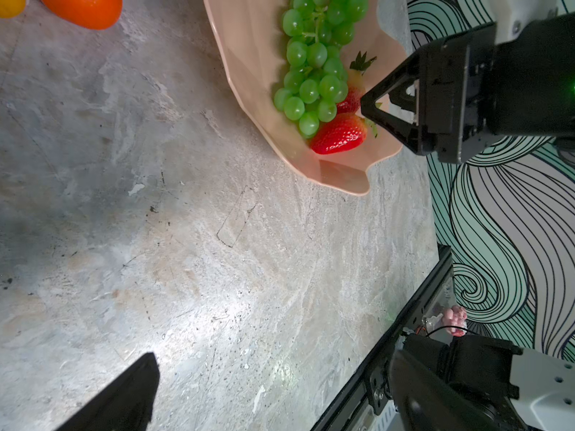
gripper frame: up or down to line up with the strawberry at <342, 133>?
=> up
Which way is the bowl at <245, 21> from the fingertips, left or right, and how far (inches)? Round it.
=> 1 inch to the left
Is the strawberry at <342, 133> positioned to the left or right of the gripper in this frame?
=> right
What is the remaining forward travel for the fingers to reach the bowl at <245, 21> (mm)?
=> ~196 millimeters
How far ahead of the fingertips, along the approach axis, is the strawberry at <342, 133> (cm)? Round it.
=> ~18 centimeters
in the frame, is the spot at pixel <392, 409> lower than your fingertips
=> yes
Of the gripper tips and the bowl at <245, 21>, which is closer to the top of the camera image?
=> the bowl at <245, 21>
